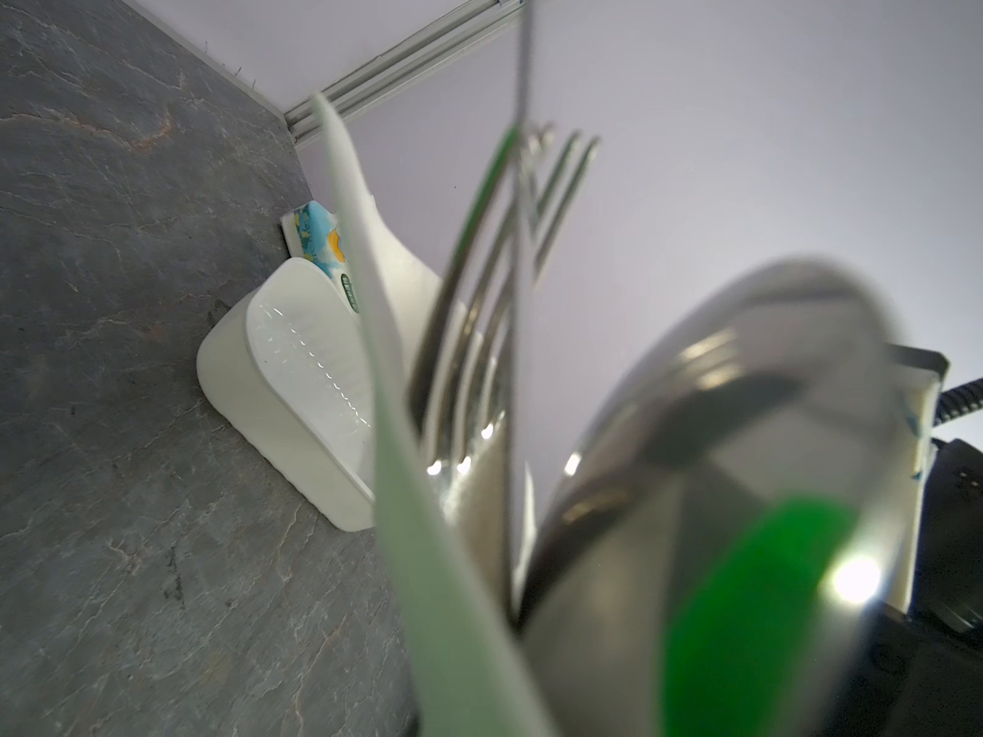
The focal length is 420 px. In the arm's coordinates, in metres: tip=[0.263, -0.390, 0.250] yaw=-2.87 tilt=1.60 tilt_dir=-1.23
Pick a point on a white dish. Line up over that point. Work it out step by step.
White dish: at (281, 394)
Where the gripper would land: left of the image
Gap right in the image ≈ -0.019 m, ignoring height (the point only appears right of the landing spot because of the viewpoint)
Gap up in the image ≈ 0.200 m
Image right, in the arm's axes = (cos(yaw), sin(yaw)) = (cos(-2.87), sin(-2.87)) = (-0.963, -0.268)
Image up, in the arm's axes = (-sin(yaw), cos(yaw)) = (0.268, -0.963)
Move = gap right × image right + gap up × image up = -0.019 × (-0.963, -0.268) + 0.200 × (0.268, -0.963) = (0.072, -0.188) m
Target = tip + move = (0.263, -0.390) + (0.072, -0.188) = (0.335, -0.578) m
Distance to move = √(0.072² + (-0.188)²) = 0.201 m
Lined up before moving (within 0.02 m)? 0.201 ≥ 0.02, so no
